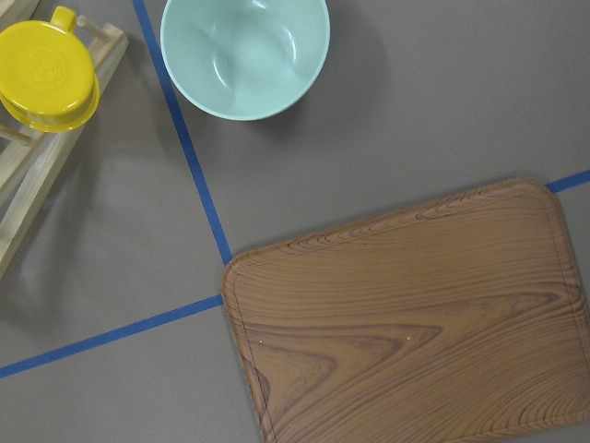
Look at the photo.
Estimate the camera's range to the surface at x=5, y=76. (Unit: m) Roughly is fine. Digits only.
0.29
Estimate the real-world distance between the surface at x=57, y=276 and the surface at x=338, y=242. (Unit: m) Roughly is fine. Digits only.
0.27
The surface at x=532, y=357 — depth in m? Roughly is fine. Digits only.
0.37
what is distance between the surface at x=189, y=192 and the surface at x=532, y=357
(Unit: m) Roughly is fine. Digits only.
0.34
